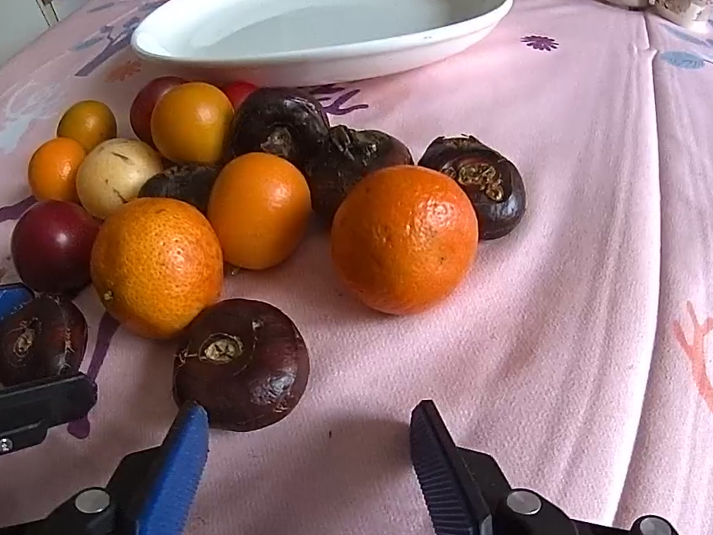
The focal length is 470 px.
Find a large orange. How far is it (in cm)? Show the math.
Position in the image: (403, 239)
Opposite edges: (358, 298), (450, 178)
Size in the image = √((450 - 358)² + (298 - 178)²) = 151 px
True size ≈ 4.4 cm
Distance from the camera = focal length · true size / size in the image = 470 · 4.4 / 151 = 13.7 cm
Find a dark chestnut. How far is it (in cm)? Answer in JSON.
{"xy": [241, 356], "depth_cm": 13.0}
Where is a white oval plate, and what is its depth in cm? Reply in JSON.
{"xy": [335, 15], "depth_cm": 30.0}
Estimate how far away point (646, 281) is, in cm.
13.6
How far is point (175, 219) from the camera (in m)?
0.139
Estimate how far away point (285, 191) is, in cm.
15.5
